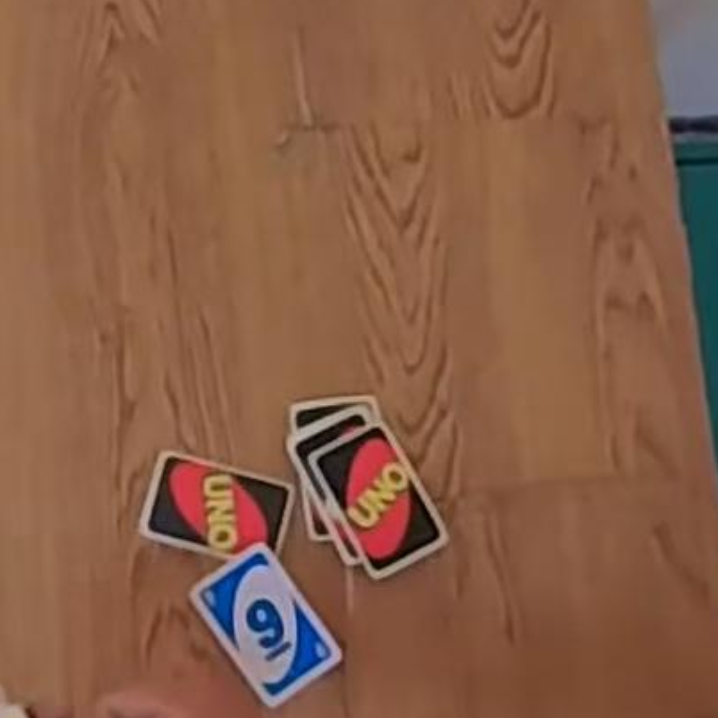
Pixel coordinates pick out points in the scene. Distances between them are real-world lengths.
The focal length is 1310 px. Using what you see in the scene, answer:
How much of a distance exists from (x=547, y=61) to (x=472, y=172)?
0.090 metres

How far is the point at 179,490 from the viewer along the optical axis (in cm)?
76.7

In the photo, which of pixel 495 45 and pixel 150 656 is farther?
pixel 495 45

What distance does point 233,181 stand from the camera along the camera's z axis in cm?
82.0

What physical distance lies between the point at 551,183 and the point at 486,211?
47 mm

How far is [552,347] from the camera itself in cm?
83.3

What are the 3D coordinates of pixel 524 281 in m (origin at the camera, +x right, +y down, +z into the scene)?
(0.100, -0.047, 0.841)

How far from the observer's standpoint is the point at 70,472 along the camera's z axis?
759 millimetres

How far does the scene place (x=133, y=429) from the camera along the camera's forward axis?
772 millimetres

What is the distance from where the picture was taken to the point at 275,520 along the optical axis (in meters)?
0.774

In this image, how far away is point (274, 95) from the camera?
2.742ft

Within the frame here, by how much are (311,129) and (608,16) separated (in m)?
0.208

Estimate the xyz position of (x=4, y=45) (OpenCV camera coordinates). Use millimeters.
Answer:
(-220, -195, 808)

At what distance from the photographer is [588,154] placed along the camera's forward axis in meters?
0.873

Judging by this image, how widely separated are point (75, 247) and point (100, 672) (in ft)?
0.841

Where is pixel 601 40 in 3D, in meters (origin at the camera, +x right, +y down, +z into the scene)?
(0.151, -0.202, 0.884)

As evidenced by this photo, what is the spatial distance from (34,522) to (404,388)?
238 millimetres

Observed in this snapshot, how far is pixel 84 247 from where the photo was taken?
0.792 m

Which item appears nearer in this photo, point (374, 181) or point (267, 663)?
point (267, 663)

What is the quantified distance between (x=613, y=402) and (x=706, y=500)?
3.18 inches

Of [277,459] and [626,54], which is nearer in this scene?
[277,459]
